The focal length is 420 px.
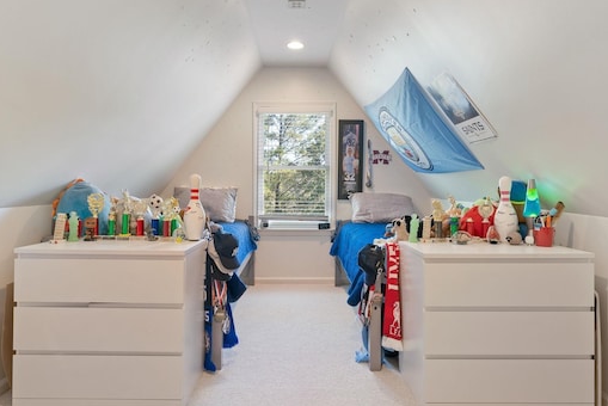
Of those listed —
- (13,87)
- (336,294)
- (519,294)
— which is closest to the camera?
(13,87)

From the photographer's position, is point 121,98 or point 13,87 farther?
point 121,98

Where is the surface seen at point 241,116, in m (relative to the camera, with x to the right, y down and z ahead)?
(-0.64, -0.89, 4.28)

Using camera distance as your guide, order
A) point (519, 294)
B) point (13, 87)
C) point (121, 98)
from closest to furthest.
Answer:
point (13, 87), point (519, 294), point (121, 98)

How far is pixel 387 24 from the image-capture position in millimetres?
2428

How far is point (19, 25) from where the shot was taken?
4.28 ft

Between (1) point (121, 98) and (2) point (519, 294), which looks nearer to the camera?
(2) point (519, 294)

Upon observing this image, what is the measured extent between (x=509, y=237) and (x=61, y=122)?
219 centimetres

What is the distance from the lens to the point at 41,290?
171 cm

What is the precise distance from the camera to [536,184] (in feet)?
7.44

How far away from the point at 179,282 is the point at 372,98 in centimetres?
254

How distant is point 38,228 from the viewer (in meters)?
2.18

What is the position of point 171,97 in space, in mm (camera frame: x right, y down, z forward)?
(-886, -708, 2769)

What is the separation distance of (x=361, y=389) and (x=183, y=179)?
2.92m

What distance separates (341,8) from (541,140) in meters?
1.58

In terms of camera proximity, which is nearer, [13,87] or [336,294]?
[13,87]

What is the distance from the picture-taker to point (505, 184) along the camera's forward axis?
213 centimetres

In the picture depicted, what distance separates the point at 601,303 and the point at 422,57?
150cm

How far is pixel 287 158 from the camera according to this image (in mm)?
4388

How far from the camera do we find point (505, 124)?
6.99ft

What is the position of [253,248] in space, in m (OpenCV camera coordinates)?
(-0.49, 0.45, 4.07)

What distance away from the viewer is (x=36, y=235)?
7.12 feet

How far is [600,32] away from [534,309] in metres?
1.07
